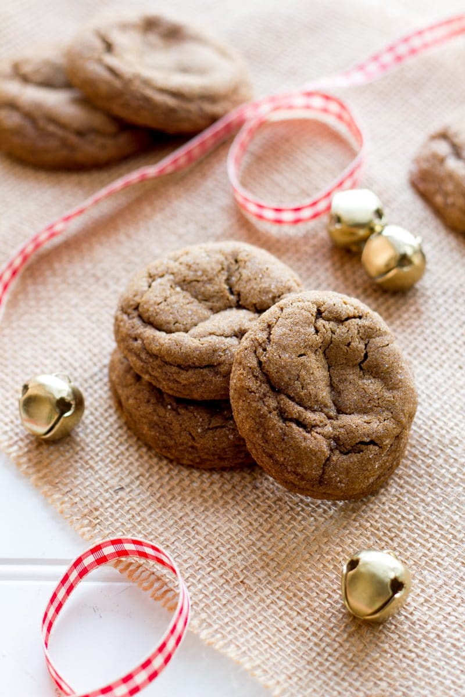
the blurry cookie in background seen at (157, 73) observed depth	45 centimetres
dist the blurry cookie in background seen at (157, 73) to the gold jingle bell seen at (374, 585)	23 centimetres
range to the gold jingle bell seen at (374, 585)	34 centimetres
the stack of cookie seen at (264, 369) depth from viewpoint	35 centimetres
